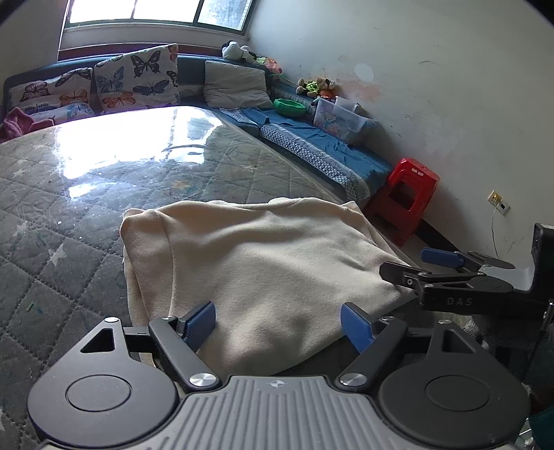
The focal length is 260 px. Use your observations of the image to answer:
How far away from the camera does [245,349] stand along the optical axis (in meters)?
0.145

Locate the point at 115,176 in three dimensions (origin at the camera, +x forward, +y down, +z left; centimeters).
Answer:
(26.8, -8.4, 20.3)

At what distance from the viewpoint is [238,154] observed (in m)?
0.397

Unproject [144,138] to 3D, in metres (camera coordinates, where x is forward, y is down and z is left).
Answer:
(0.361, -0.174, 0.222)

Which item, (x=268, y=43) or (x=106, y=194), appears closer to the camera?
(x=106, y=194)

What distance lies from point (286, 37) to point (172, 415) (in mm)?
2928

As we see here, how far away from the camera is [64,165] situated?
254 mm

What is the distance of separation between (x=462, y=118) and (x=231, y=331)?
2.002 metres

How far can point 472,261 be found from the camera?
0.221 meters

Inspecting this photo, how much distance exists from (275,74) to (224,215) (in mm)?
2448

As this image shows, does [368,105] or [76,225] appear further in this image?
[368,105]

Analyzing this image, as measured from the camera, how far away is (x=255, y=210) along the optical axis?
0.247 m

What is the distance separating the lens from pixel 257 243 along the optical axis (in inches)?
8.71

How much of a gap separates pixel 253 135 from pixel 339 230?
152.6 cm

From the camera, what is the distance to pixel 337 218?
29.4cm

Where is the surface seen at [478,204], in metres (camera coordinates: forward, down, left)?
(1.430, -0.279, -1.457)

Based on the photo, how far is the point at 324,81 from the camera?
187.0 cm

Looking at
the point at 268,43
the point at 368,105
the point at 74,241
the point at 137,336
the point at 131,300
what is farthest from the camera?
the point at 268,43

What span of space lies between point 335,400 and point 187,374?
0.136 ft

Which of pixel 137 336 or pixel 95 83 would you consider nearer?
pixel 137 336

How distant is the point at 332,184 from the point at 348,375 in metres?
1.423

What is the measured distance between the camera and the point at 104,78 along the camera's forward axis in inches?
43.44

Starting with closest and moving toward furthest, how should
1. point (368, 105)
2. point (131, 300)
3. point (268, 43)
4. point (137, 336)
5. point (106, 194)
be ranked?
point (137, 336) → point (131, 300) → point (106, 194) → point (368, 105) → point (268, 43)
